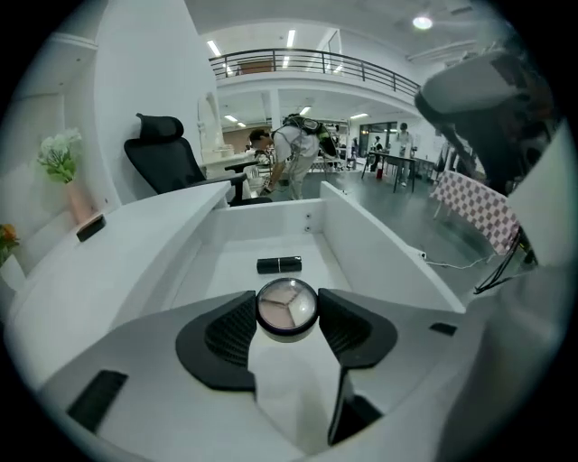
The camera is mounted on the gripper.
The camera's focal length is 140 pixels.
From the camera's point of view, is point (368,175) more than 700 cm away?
Nope.
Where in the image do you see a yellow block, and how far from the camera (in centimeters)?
No yellow block visible.
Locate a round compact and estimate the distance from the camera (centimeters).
(287,309), 8.5 cm
